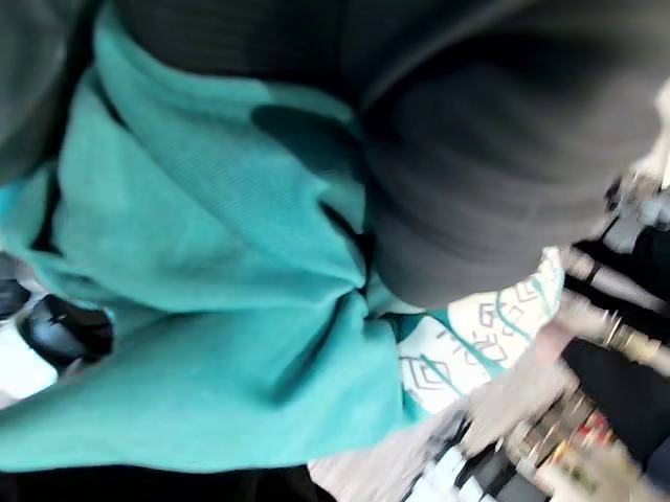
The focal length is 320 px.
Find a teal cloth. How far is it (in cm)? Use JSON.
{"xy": [252, 169], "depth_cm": 8.1}
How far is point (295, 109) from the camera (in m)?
0.08
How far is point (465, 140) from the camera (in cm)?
7.0
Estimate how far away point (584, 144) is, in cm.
6.8
